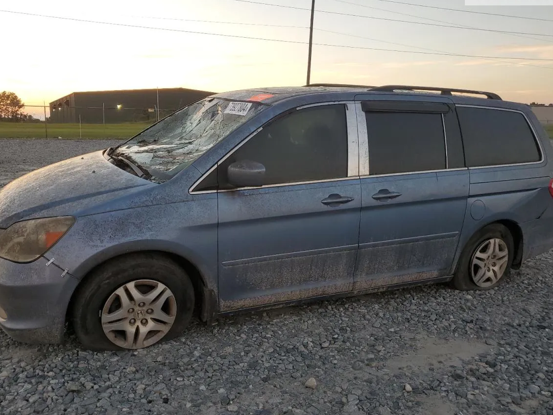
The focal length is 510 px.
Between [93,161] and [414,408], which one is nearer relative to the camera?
[414,408]

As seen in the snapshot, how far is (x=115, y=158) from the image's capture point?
4.16 meters

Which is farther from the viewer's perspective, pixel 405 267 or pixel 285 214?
pixel 405 267

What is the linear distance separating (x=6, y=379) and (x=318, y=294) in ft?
7.23

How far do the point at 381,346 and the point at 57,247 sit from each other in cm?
233

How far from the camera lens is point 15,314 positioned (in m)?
3.12

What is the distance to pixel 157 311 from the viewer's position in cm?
341

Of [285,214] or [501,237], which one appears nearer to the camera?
[285,214]

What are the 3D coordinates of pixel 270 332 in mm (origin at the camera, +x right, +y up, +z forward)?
(-45, -946, 3845)

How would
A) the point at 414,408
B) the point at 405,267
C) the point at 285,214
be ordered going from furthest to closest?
the point at 405,267
the point at 285,214
the point at 414,408

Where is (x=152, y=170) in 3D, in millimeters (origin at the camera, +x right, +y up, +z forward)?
(-889, 262, 3628)

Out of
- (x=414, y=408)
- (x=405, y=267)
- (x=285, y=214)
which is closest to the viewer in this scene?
(x=414, y=408)

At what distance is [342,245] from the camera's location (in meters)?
3.92

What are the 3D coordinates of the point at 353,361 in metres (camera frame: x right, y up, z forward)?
(0.53, -1.05, 3.48)

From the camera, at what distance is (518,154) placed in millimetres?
4802

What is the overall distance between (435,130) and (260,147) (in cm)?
166

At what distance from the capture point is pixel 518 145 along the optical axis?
4.82 meters

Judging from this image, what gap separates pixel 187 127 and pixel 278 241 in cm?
133

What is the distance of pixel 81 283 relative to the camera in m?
3.20

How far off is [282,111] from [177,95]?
198ft

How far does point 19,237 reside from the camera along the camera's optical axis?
312 centimetres

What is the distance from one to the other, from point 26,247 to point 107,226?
50 centimetres

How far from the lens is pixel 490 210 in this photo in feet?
15.0
